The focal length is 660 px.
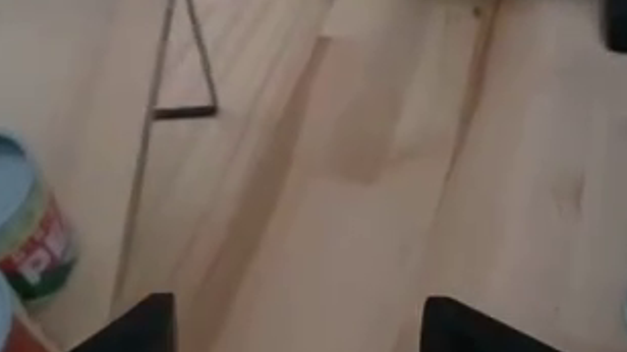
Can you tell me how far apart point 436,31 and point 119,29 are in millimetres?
306

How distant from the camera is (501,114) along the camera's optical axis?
53.6cm

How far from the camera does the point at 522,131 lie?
0.524 meters

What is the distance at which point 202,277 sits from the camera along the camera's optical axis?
456 mm

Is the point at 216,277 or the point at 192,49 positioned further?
the point at 192,49

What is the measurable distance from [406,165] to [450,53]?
13.0cm

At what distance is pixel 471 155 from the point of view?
0.512 meters

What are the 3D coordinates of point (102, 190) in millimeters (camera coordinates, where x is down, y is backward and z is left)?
(7, -322, 106)

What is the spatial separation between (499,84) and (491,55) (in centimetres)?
3.5

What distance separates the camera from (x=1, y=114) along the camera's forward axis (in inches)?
14.23

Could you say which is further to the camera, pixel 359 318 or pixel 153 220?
pixel 153 220

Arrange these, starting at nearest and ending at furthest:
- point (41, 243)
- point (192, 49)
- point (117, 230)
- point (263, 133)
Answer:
point (41, 243) → point (117, 230) → point (263, 133) → point (192, 49)

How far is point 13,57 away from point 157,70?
0.314ft

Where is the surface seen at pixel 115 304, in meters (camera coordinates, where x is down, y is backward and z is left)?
(0.058, -0.286, 0.089)

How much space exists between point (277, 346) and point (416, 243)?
12.2cm

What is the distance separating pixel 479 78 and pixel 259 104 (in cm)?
18.3

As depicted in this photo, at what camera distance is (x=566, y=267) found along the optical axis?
44.8 centimetres

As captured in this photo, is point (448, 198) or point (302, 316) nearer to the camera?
point (302, 316)

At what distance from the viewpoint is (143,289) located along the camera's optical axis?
451 mm

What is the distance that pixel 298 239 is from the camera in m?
0.473

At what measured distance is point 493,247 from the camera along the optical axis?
461 millimetres

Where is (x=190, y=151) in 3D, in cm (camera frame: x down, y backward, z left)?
(-1.9, -53.2, 10.1)

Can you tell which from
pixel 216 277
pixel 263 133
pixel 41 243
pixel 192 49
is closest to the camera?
pixel 41 243
